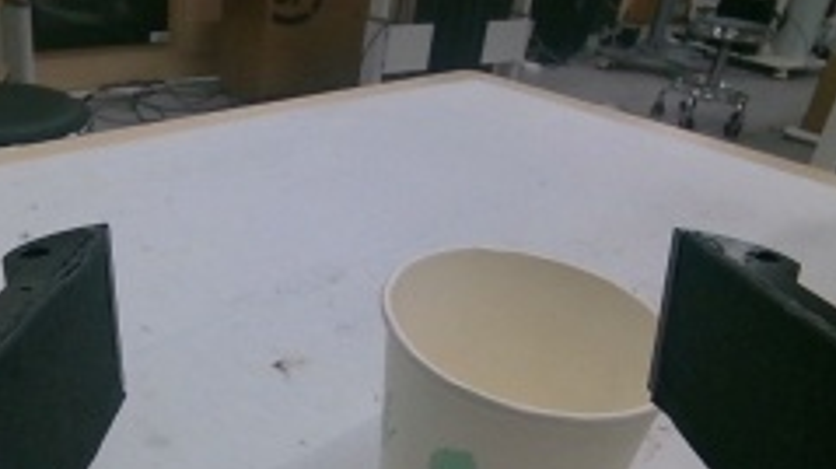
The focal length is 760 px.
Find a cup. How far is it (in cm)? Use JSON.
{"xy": [522, 414], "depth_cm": 15.0}
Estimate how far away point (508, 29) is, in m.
2.687
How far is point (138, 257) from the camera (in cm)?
35.8
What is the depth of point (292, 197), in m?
0.438
